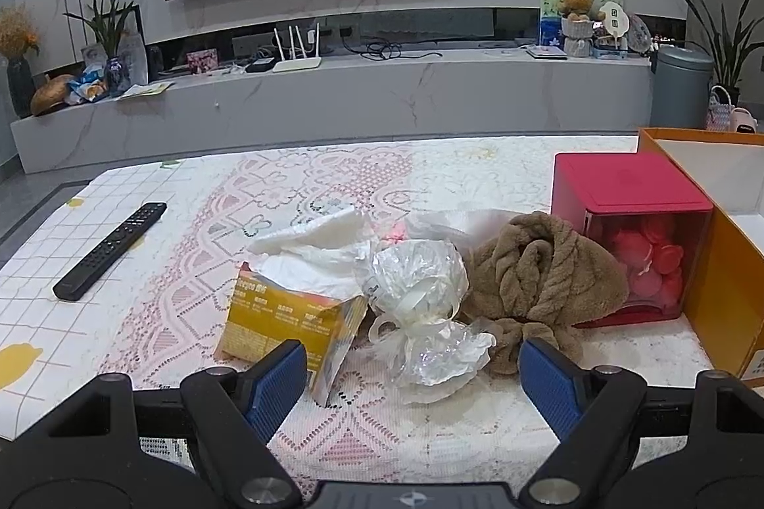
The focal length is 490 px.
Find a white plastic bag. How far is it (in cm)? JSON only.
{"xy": [416, 285], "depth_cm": 30.7}
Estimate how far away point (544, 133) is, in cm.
191.8
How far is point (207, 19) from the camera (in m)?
1.900
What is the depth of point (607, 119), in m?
1.869
